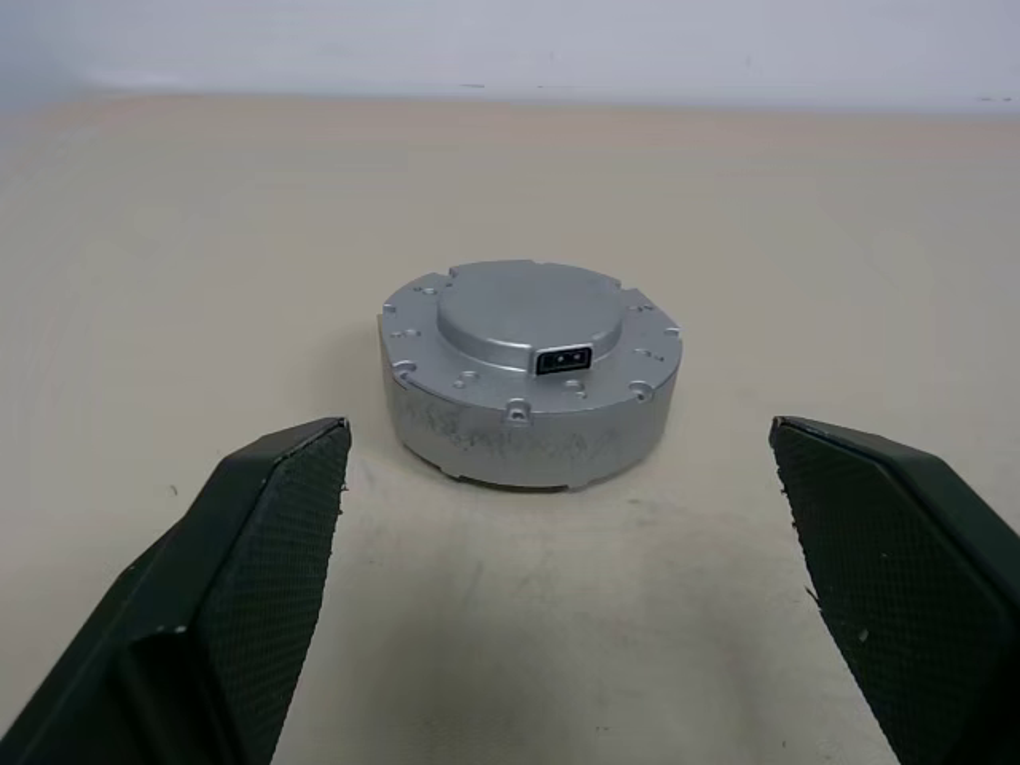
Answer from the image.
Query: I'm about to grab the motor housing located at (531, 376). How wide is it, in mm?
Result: 84
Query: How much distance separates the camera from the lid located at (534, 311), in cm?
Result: 18.9
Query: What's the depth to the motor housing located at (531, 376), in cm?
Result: 17.6
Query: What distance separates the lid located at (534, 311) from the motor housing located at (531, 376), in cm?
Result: 2.4
